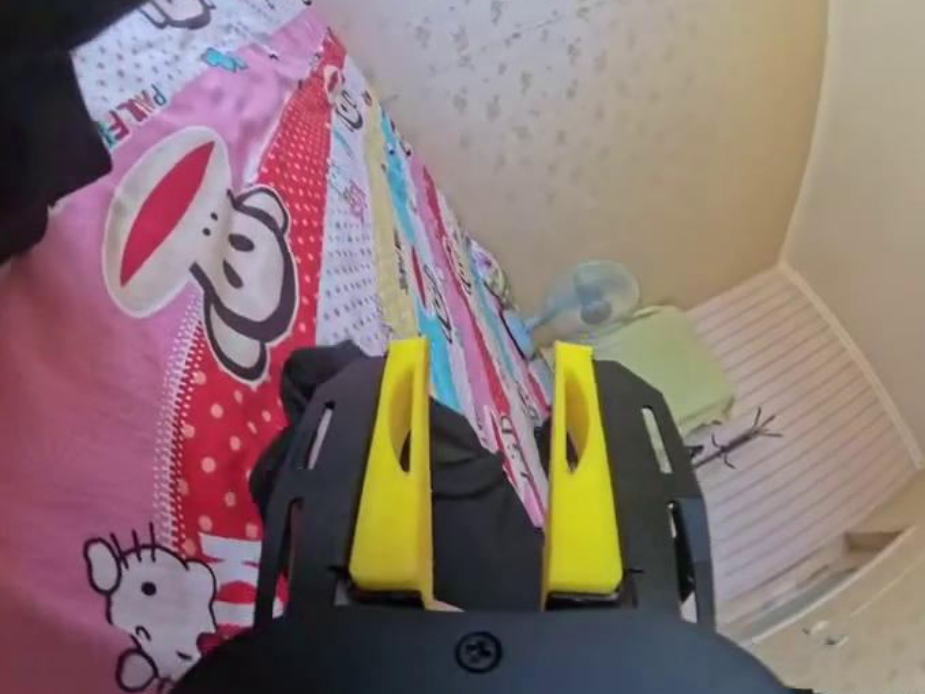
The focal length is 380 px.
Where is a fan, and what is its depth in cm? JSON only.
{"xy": [593, 296], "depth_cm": 167.3}
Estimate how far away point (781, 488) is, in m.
2.239
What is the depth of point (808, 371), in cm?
250.5
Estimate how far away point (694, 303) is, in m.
3.025
